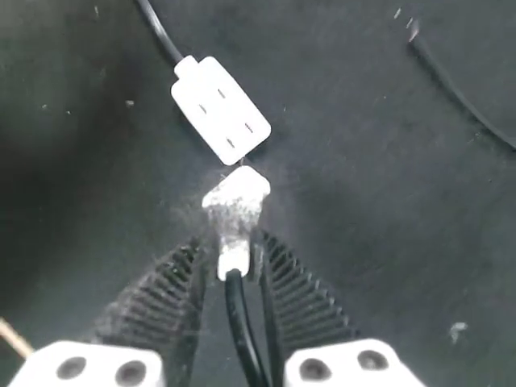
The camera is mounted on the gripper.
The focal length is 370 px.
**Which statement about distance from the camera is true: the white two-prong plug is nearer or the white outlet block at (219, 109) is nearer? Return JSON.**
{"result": "the white two-prong plug is nearer"}

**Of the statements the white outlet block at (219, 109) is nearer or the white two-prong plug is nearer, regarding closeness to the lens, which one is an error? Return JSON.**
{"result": "the white outlet block is nearer"}

